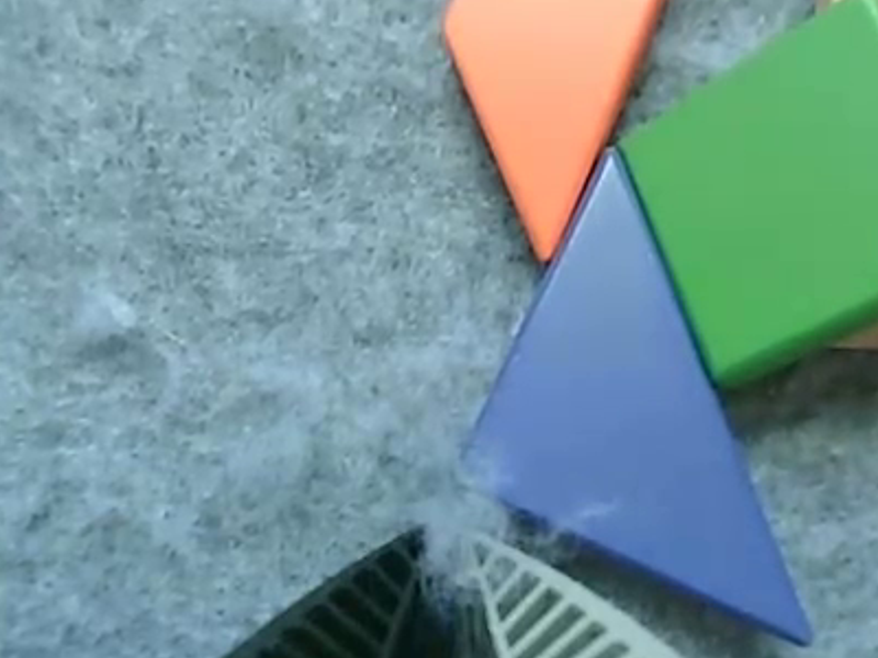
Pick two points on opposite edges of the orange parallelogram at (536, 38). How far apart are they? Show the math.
True size ≈ 2.5 cm
Edge pixels: (450, 3), (633, 78)
Size in the image = sqrt((633 - 450)^2 + (78 - 3)^2) = 198 px
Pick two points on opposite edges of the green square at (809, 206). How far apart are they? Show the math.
True size ≈ 3.5 cm
Edge pixels: (739, 65), (868, 324)
Size in the image = sqrt((868 - 739)^2 + (324 - 65)^2) = 289 px
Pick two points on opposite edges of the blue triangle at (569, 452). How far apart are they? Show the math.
True size ≈ 3.0 cm
Edge pixels: (486, 487), (713, 394)
Size in the image = sqrt((713 - 486)^2 + (487 - 394)^2) = 245 px
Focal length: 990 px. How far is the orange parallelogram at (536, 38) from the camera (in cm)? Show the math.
Depth = focal length * true size / size in the image = 990 * 2.5 / 198 = 12.5 cm
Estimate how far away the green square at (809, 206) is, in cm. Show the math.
Depth = focal length * true size / size in the image = 990 * 3.5 / 289 = 12.0 cm
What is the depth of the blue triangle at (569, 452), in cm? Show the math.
Depth = focal length * true size / size in the image = 990 * 3.0 / 245 = 12.1 cm
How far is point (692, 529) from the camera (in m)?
0.119
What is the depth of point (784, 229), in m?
0.116
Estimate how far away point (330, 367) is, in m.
0.135
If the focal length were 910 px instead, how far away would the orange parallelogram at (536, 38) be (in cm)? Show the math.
Depth = focal length * true size / size in the image = 910 * 2.5 / 198 = 11.5 cm
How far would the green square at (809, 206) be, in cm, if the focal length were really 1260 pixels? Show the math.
Depth = focal length * true size / size in the image = 1260 * 3.5 / 289 = 15.3 cm
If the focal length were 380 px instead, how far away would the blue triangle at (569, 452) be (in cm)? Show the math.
Depth = focal length * true size / size in the image = 380 * 3.0 / 245 = 4.7 cm
